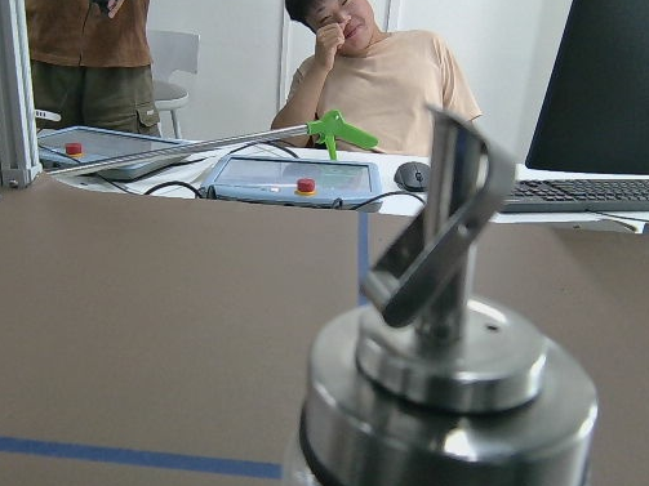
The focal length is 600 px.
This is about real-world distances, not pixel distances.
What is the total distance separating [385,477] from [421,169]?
3.350 ft

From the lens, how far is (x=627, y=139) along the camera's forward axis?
76.1 centimetres

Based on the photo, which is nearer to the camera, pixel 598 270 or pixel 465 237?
pixel 465 237

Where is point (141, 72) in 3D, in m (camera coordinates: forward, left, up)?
(1.713, 0.536, 0.498)

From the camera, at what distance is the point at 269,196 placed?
3.043 ft

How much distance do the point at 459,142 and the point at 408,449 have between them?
7.6cm

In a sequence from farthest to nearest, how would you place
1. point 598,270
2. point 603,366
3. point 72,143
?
1. point 72,143
2. point 598,270
3. point 603,366

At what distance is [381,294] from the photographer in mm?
151

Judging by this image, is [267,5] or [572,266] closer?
[572,266]

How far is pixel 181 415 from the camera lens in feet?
1.11

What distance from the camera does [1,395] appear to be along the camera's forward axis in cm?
34.2

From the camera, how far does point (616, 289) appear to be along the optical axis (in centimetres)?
53.6

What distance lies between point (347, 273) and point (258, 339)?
0.13 metres

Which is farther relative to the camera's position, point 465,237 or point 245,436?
point 245,436

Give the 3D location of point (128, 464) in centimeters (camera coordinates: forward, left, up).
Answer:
(30.2, 9.9, -11.2)

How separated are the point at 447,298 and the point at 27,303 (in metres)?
0.38

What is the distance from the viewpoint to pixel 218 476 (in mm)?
300

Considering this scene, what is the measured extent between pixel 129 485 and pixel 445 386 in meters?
0.21

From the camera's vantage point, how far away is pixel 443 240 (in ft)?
0.49

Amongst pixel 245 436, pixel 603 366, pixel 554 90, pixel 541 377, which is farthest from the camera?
pixel 554 90

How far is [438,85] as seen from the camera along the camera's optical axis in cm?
161.6

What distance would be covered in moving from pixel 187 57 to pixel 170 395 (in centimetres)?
204.2

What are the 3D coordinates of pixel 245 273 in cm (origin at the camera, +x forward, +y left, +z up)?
(51.1, 6.8, -2.6)
